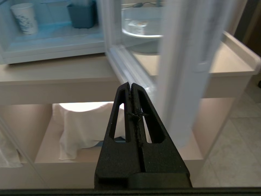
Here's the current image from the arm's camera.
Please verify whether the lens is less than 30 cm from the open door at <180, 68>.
Yes
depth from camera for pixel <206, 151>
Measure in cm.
Roughly 83.4 cm
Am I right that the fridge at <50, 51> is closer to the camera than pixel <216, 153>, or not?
Yes
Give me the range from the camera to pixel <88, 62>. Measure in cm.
Roughly 56.1 cm
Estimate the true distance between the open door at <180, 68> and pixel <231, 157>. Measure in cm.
Roughly 137.0 cm
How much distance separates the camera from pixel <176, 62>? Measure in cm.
Roughly 19.8 cm
